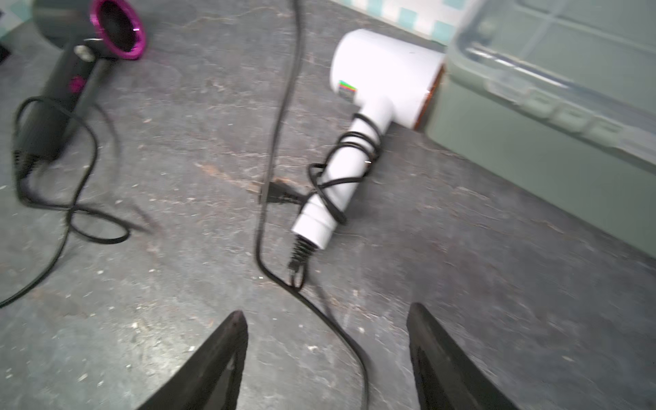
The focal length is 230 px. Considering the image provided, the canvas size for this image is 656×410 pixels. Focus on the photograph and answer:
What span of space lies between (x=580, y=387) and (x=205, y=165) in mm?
412

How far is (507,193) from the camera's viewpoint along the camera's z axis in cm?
24.9

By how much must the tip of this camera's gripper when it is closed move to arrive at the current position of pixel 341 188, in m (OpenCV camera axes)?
(0.016, -0.060, 0.118)

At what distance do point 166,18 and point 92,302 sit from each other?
42.5 centimetres

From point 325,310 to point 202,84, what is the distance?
0.333 metres

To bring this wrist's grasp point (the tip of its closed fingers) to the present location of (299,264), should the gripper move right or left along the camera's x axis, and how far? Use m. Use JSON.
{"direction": "left", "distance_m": 0.022}

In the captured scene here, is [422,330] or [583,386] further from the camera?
[583,386]

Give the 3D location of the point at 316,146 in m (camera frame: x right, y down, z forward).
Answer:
(-0.008, -0.061, 0.286)

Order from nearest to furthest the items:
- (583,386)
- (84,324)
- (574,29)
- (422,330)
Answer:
(422,330) → (574,29) → (583,386) → (84,324)

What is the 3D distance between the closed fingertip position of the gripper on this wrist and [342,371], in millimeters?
141

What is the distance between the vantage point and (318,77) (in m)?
0.327

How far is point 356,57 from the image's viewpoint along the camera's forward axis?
0.249 meters

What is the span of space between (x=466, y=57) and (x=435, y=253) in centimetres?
16.2

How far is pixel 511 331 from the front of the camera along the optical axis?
0.669 ft

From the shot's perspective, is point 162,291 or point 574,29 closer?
point 574,29

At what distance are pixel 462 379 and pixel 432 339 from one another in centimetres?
1.5

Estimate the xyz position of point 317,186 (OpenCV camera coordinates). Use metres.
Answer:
(-0.005, -0.010, 0.205)

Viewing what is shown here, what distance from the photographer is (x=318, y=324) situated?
0.707 feet

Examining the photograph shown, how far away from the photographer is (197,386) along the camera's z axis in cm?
6.4

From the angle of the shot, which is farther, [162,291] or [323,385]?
[162,291]

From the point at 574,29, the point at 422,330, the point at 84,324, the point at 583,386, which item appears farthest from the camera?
the point at 84,324

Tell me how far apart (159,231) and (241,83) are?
213mm

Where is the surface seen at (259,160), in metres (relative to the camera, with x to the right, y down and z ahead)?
(-0.078, -0.044, 0.284)

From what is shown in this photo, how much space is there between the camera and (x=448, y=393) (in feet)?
0.230

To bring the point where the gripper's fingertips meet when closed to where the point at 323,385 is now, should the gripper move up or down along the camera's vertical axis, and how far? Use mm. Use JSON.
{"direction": "down", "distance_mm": 101}

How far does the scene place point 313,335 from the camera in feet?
0.698

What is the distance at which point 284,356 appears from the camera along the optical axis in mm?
208
